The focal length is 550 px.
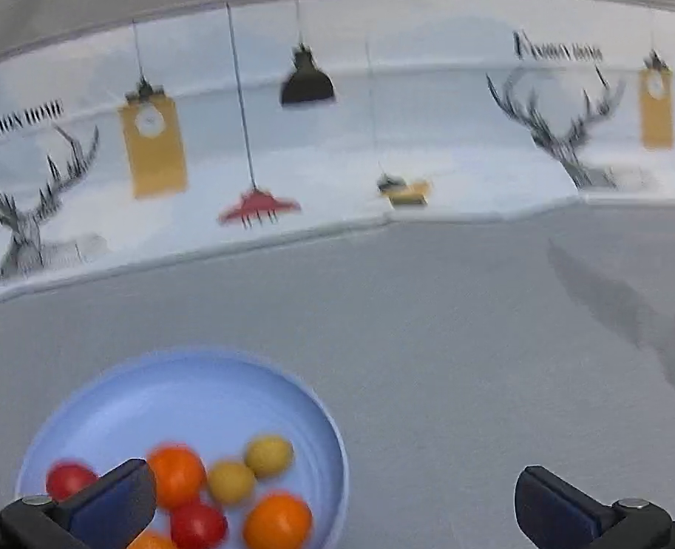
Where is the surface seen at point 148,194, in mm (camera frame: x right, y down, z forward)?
(-202, -90, 570)

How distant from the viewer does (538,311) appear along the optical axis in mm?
415

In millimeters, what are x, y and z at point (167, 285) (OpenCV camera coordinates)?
(-145, 8, 458)

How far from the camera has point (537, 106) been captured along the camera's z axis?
609mm

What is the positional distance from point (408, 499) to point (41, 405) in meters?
0.271

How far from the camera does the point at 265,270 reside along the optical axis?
0.466 metres

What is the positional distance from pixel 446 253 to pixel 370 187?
130 millimetres

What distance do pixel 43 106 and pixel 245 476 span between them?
0.457 m

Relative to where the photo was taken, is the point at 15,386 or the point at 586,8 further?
the point at 586,8

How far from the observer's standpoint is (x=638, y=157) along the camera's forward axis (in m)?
0.632

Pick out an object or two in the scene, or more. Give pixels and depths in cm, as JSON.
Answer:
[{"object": "grey sheet", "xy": [452, 374], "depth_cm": 37.3}]

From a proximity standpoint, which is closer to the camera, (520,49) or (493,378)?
(493,378)

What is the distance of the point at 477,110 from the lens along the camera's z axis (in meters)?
0.601

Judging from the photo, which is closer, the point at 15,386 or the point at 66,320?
the point at 15,386

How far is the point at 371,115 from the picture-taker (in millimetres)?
588

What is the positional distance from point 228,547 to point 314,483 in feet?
0.207

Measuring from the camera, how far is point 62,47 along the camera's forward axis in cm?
49.3

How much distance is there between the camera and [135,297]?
0.450m
